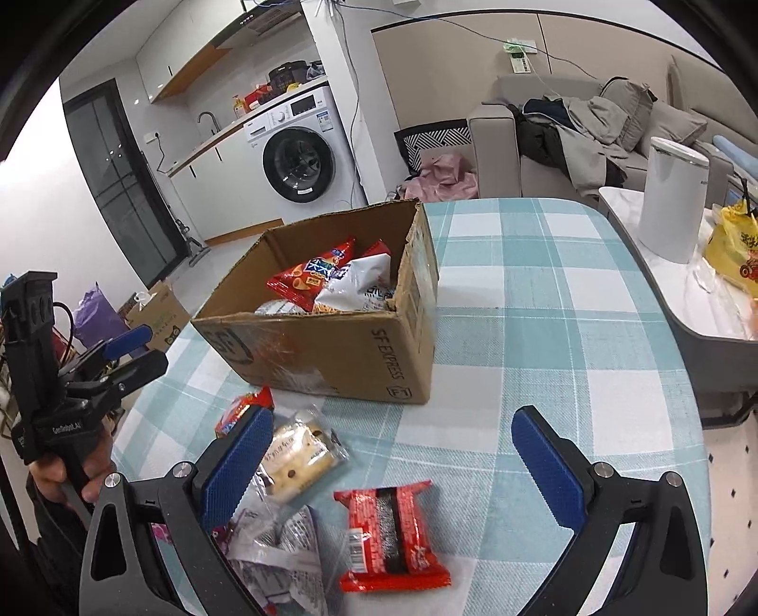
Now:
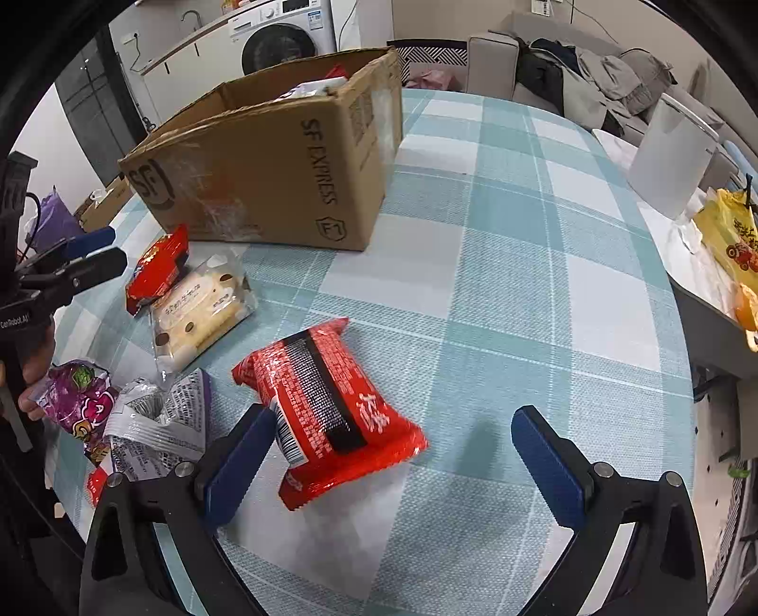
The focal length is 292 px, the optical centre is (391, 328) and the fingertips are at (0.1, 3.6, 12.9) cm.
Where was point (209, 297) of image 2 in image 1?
[305, 450]
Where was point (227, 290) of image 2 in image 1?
[320, 445]
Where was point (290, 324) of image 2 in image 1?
[376, 469]
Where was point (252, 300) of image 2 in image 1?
[342, 451]
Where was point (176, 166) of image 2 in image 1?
[255, 340]
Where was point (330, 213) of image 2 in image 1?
[398, 383]
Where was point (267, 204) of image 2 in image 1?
[344, 376]
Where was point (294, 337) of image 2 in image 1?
[384, 490]
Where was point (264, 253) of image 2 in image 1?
[341, 406]
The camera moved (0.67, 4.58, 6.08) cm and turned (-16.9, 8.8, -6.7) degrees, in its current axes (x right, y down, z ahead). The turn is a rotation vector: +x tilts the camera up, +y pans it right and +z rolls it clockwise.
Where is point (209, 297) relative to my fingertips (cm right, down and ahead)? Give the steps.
Match in image 1: (305, 450)
Lens distortion: too large to triangulate
Depth ≈ 16.8 cm
Right of the camera ≈ -12.3 cm
Down from the camera ≈ -2.0 cm
Offset = (right, down, depth) - fingertips = (-12.3, -2.0, 16.8) - (0.1, 3.6, 12.9) = (-12.4, -5.6, 3.9) cm
Between the fingers? no
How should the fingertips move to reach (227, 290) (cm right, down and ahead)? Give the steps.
Match in image 1: (320, 445)
Lens distortion: too large to triangulate
Depth ≈ 16.9 cm
Right of the camera ≈ -10.9 cm
Down from the camera ≈ -2.5 cm
Offset = (right, down, depth) - fingertips = (-10.9, -2.5, 16.9) - (0.1, 3.6, 12.9) = (-11.0, -6.1, 4.0) cm
Between the fingers? no
